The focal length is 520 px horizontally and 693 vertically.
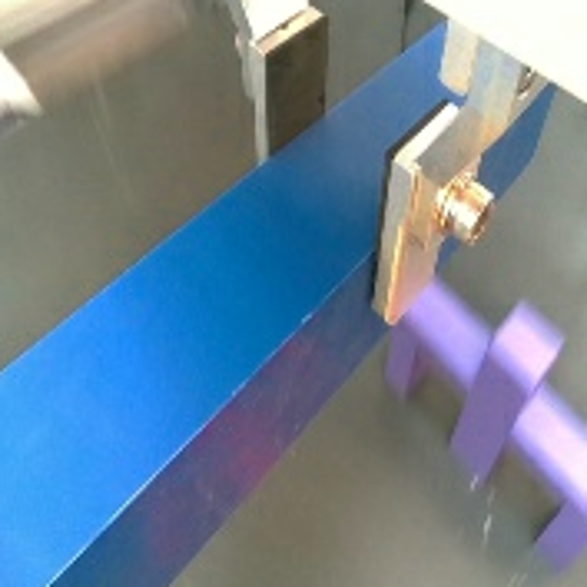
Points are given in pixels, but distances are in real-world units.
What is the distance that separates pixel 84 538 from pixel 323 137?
0.111 metres

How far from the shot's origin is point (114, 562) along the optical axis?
11.1 cm

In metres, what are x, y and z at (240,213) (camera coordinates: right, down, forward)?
(-0.015, -0.017, 0.149)

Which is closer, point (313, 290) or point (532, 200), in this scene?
point (313, 290)

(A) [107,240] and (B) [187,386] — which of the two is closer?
(B) [187,386]

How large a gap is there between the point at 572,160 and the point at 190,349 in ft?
1.125

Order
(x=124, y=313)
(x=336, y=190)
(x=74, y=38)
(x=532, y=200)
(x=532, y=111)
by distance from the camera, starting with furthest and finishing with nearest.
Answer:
1. (x=74, y=38)
2. (x=532, y=200)
3. (x=532, y=111)
4. (x=336, y=190)
5. (x=124, y=313)

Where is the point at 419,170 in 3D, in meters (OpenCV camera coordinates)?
(0.029, -0.021, 0.119)

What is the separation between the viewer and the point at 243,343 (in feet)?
0.411

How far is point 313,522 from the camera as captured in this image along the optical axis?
343 millimetres

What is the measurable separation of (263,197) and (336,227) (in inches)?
0.90

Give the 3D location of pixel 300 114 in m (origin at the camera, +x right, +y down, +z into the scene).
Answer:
(0.002, -0.042, 0.166)

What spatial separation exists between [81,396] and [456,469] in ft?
0.993

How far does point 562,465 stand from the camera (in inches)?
11.43

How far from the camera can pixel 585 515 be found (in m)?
0.283

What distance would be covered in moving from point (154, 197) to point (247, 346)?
21.9cm

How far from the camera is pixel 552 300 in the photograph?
36.3 cm

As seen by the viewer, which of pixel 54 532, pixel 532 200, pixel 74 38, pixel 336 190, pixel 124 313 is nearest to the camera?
pixel 54 532

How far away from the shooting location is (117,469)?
0.358 feet

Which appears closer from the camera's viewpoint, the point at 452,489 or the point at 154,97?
the point at 154,97

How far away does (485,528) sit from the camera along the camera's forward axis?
34.0 centimetres

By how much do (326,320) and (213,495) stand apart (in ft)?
0.148

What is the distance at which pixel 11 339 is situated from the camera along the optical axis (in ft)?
0.932
